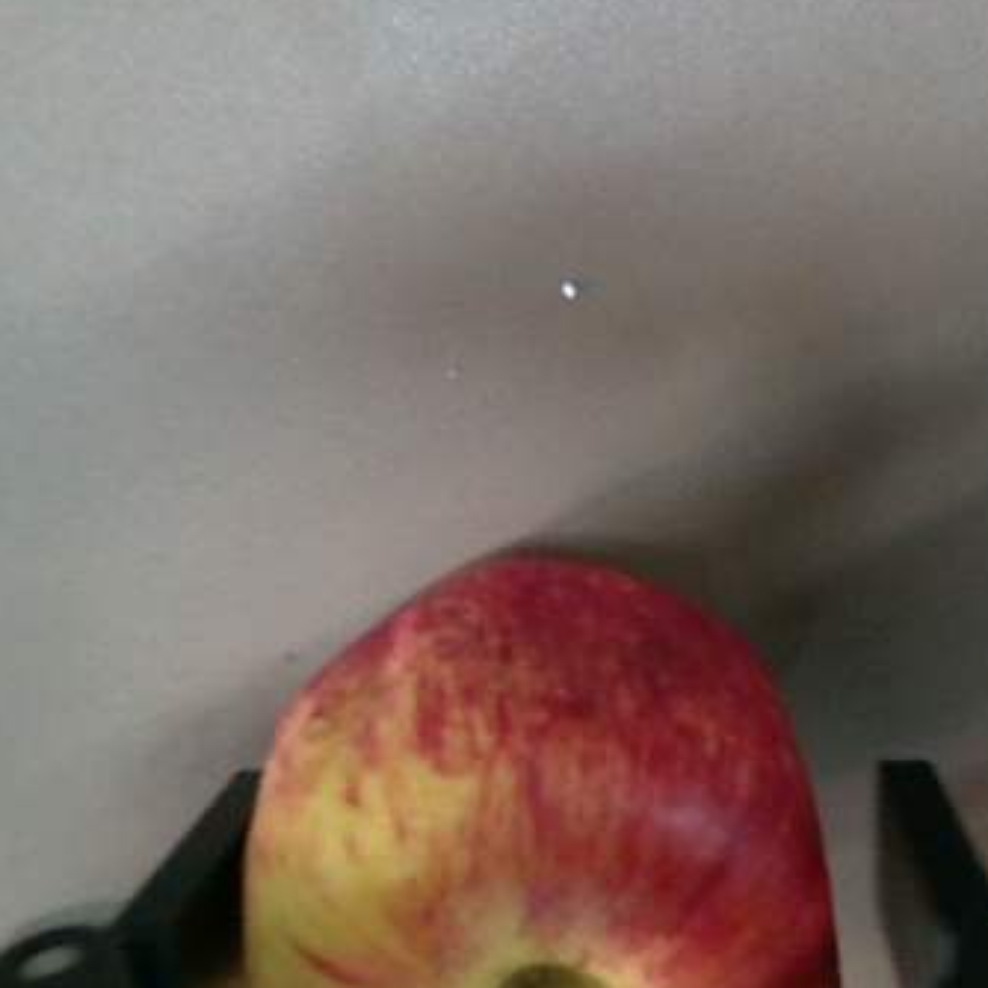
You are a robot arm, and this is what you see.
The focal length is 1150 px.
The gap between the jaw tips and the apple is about 0.057 m.
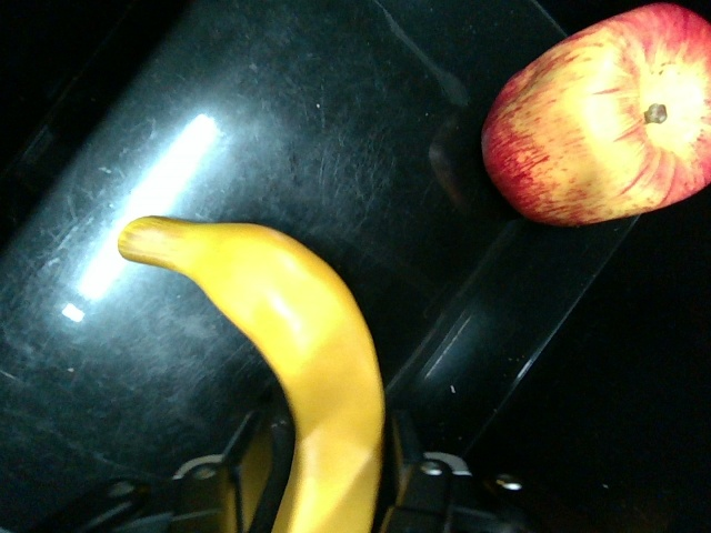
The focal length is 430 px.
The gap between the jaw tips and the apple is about 0.136 m.
